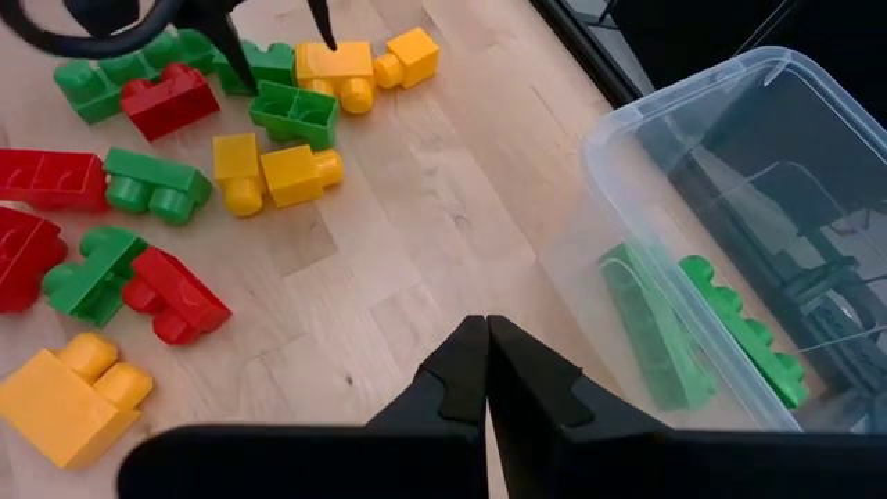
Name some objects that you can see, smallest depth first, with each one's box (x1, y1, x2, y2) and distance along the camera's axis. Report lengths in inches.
- yellow toy block: [0, 333, 152, 469]; 10.3 in
- green toy block: [599, 244, 718, 410]; 10.7 in
- green toy block: [42, 226, 148, 327]; 11.2 in
- red toy block: [0, 207, 67, 313]; 11.3 in
- red toy block: [123, 247, 231, 345]; 11.3 in
- red toy block: [0, 148, 109, 212]; 11.9 in
- green toy block: [104, 147, 212, 225]; 12.6 in
- green toy block: [680, 255, 809, 409]; 12.7 in
- yellow toy block: [213, 133, 267, 216]; 12.9 in
- yellow toy block: [261, 146, 344, 208]; 13.2 in
- green toy block: [54, 29, 215, 125]; 13.6 in
- red toy block: [121, 62, 219, 141]; 13.8 in
- green toy block: [249, 82, 338, 151]; 14.4 in
- green toy block: [213, 40, 295, 94]; 14.4 in
- yellow toy block: [295, 42, 374, 114]; 14.7 in
- clear plastic bin: [542, 47, 887, 432]; 15.1 in
- yellow toy block: [373, 28, 439, 89]; 15.4 in

